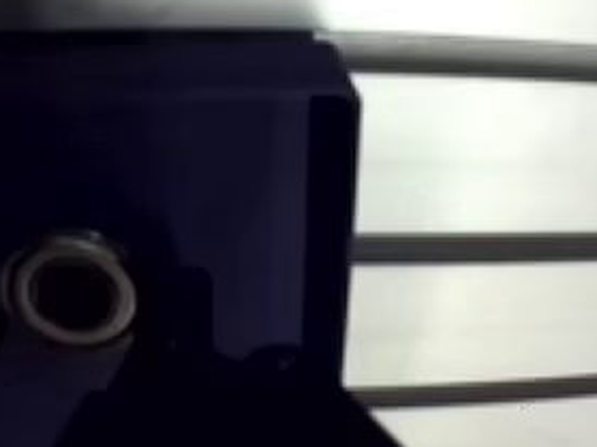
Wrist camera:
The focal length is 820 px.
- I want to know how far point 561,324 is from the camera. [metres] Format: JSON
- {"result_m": 0.220}
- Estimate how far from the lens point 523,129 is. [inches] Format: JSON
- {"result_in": 7.4}
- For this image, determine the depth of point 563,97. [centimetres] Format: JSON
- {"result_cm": 18.4}
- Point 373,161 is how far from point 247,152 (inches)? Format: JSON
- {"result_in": 1.2}
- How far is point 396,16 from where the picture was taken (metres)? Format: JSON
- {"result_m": 0.169}
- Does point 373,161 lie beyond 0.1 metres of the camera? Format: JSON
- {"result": true}
